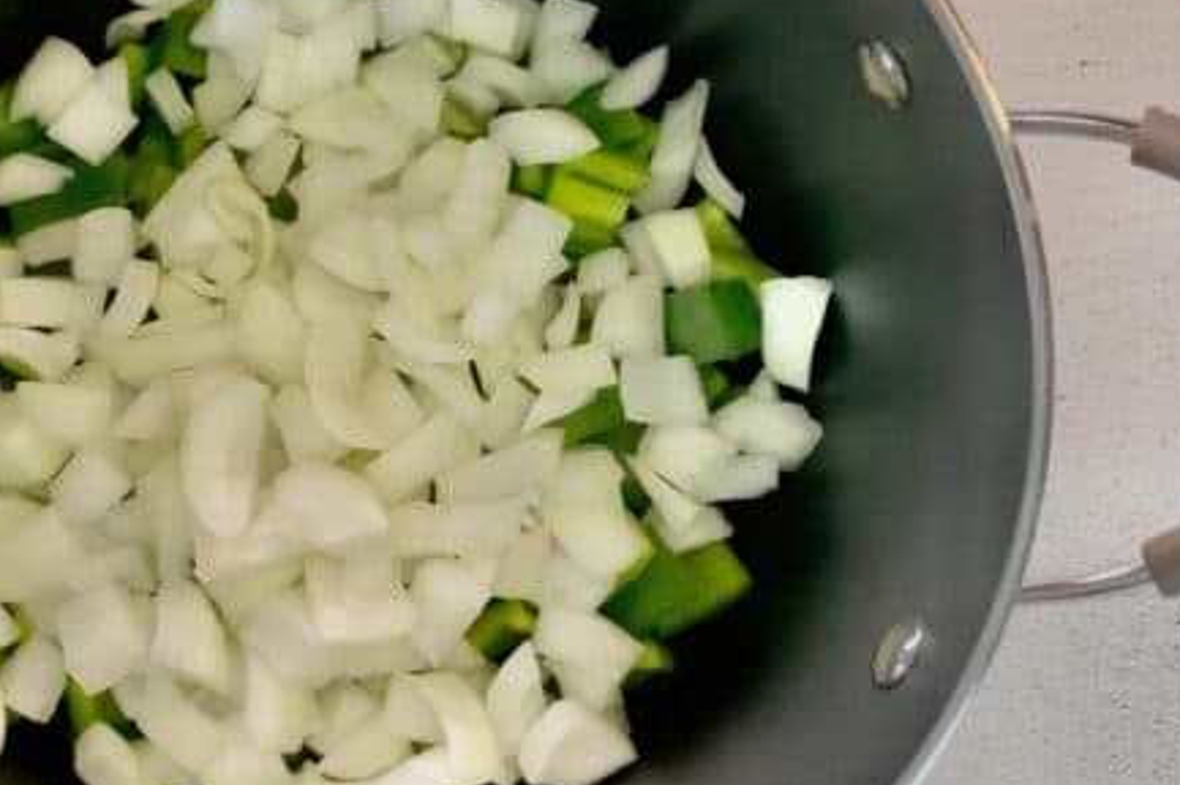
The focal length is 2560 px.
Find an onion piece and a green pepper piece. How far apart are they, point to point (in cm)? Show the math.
Onion piece: pixel (224, 456), depth ≈ 50.3 cm
Green pepper piece: pixel (679, 592), depth ≈ 52.4 cm
Gap in the image plane ≈ 9.7 cm
Depth gap = 52.4 − 50.3 = 2.1 cm
Distance = √(gap in the image plane² + depth gap²) = √(9.7² + 2.1²) = 9.9 cm
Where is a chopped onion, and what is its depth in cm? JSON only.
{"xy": [674, 148], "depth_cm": 53.2}
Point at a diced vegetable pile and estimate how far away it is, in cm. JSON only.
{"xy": [325, 399], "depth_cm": 50.8}
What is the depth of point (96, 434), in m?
0.517
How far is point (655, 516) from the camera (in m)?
0.526
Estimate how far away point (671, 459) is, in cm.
52.2
